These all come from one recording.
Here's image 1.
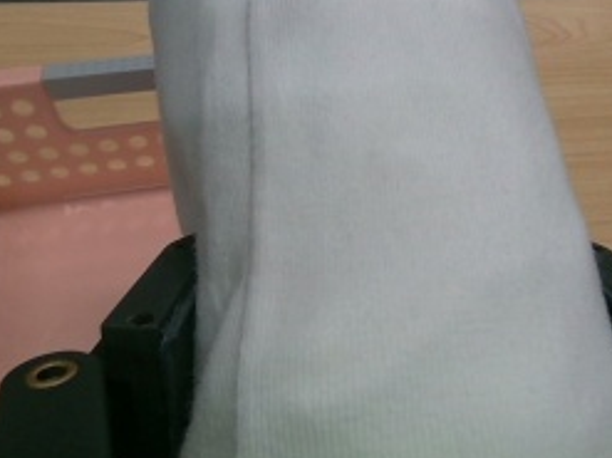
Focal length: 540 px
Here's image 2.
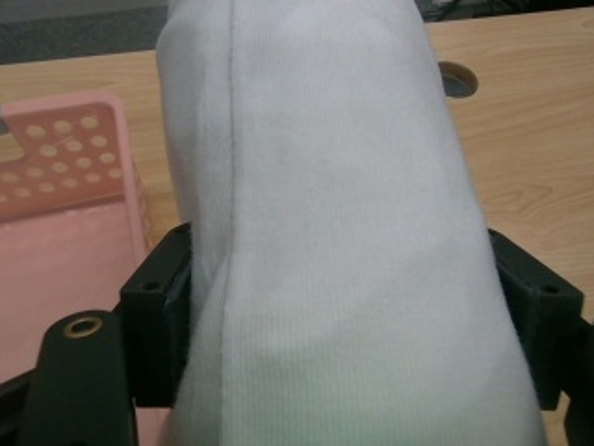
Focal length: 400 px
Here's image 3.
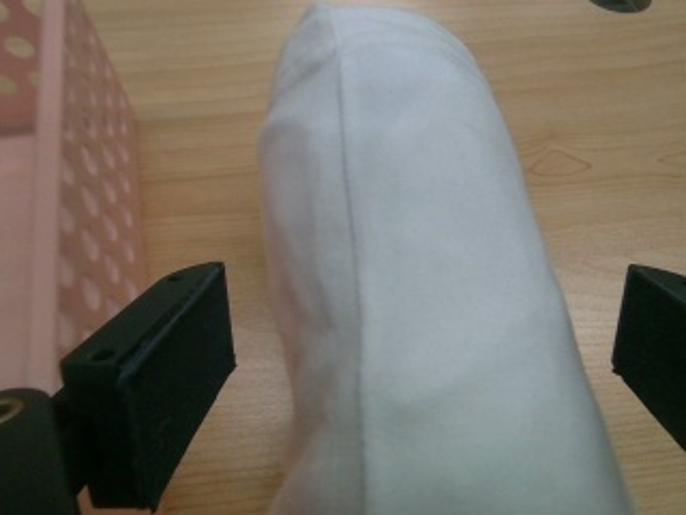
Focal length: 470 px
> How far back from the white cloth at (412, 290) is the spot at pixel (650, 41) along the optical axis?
171 mm
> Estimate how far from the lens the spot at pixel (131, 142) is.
212 mm
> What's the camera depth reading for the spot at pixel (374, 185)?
108 mm
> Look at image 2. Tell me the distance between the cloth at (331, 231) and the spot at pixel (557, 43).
493 mm
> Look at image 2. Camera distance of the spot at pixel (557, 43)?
423 mm
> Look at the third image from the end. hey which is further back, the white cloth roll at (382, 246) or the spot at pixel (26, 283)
The spot at pixel (26, 283)
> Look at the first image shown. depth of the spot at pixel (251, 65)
69 mm
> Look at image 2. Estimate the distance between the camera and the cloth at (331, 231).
58 mm
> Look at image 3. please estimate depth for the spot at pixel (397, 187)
107 mm
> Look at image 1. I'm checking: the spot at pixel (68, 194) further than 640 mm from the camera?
No
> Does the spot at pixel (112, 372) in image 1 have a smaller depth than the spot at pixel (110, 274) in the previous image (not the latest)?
Yes
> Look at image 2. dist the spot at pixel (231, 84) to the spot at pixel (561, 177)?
349 mm
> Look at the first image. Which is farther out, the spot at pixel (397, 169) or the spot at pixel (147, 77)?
The spot at pixel (147, 77)
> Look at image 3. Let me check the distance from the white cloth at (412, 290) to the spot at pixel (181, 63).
214 mm
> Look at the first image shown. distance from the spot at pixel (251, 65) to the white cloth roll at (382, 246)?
29 mm
